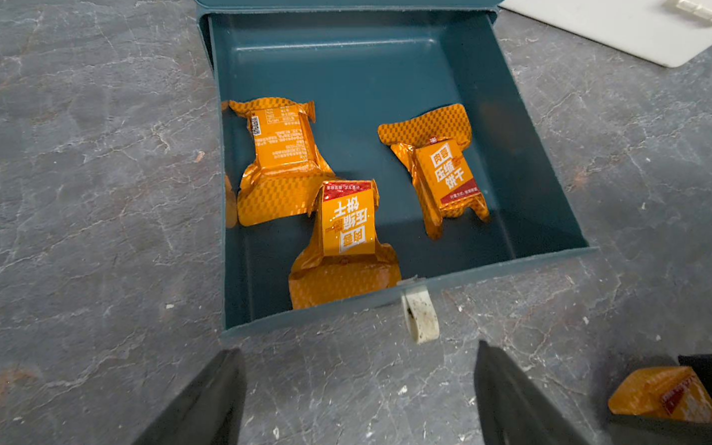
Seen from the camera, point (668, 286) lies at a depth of 9.9 in.
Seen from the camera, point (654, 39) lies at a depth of 12.0 in.
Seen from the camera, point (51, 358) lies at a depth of 7.1 in.
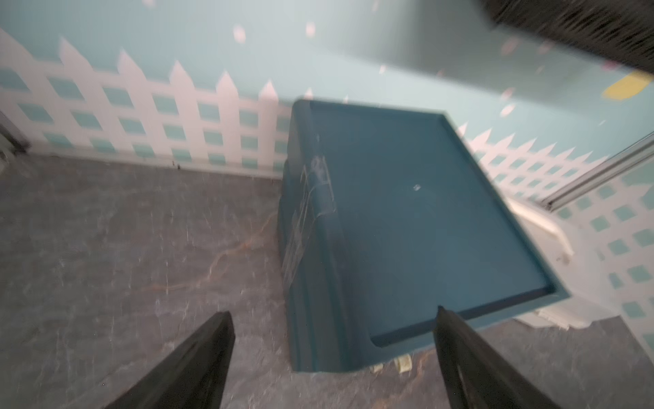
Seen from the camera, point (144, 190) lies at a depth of 14.3 in.
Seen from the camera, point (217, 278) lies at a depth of 12.7 in.
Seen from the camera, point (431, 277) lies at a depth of 6.1 in.
